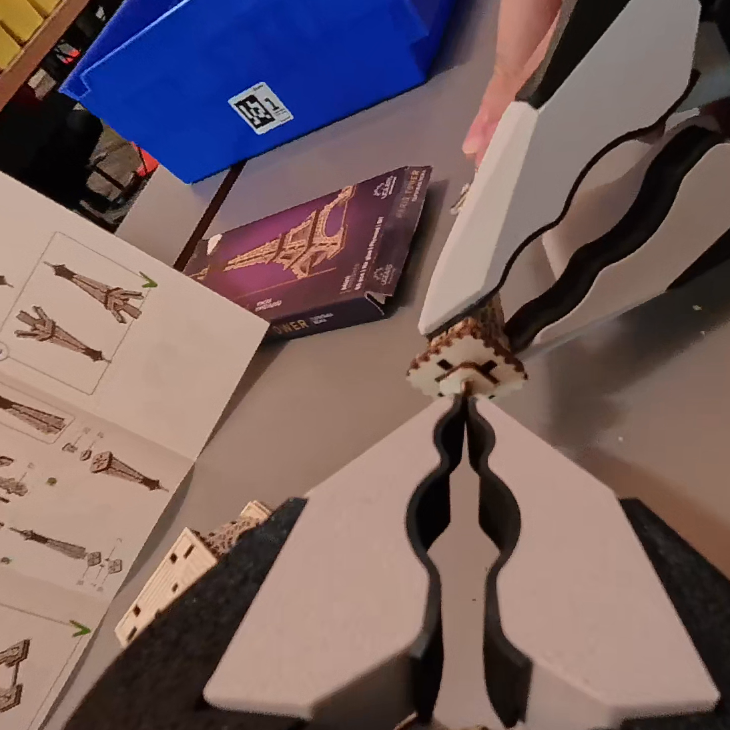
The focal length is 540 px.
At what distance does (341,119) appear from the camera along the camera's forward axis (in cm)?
44.7

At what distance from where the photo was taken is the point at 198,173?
545 millimetres

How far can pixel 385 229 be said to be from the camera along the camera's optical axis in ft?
0.961

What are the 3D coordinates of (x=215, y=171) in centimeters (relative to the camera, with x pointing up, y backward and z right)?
(16.1, -53.8, -12.0)

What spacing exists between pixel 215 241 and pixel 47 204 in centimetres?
11.1

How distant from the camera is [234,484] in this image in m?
0.282

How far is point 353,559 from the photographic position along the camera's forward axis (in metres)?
0.082

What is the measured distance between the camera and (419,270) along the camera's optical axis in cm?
28.8

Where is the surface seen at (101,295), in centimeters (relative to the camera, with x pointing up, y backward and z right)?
(3.0, -31.4, -12.9)

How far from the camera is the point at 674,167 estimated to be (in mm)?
144

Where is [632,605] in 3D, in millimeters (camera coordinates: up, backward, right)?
(-34, -66, 38)

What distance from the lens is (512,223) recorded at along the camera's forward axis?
142 millimetres

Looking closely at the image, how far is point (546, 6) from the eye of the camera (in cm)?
16.5
